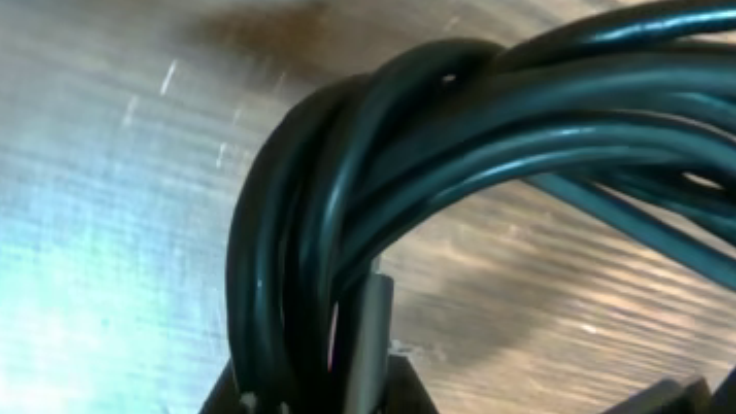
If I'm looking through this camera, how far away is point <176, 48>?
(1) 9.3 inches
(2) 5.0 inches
2
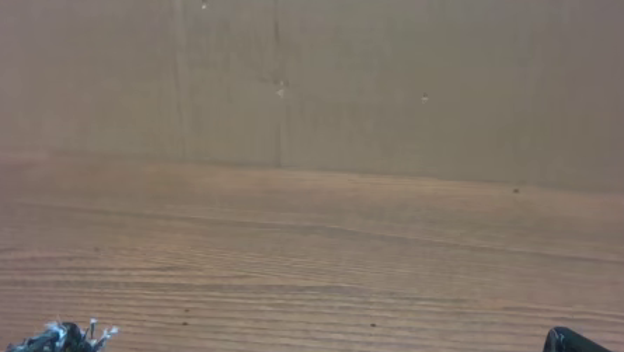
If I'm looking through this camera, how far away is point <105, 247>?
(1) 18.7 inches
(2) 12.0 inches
1
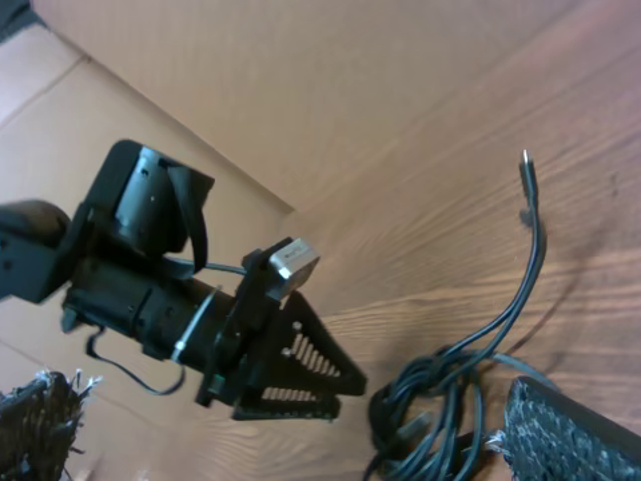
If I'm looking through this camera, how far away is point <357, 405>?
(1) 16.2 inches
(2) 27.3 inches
1
